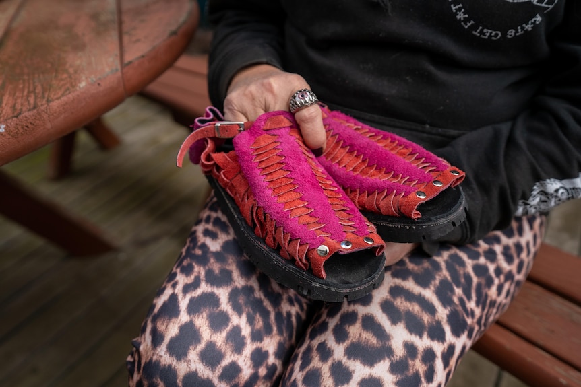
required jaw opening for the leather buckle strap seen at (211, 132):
0.015 metres
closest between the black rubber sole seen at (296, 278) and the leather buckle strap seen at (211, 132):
The black rubber sole
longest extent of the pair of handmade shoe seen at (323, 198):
0.294 metres
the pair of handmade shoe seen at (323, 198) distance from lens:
0.534 metres
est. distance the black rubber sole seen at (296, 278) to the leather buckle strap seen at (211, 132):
0.199 metres
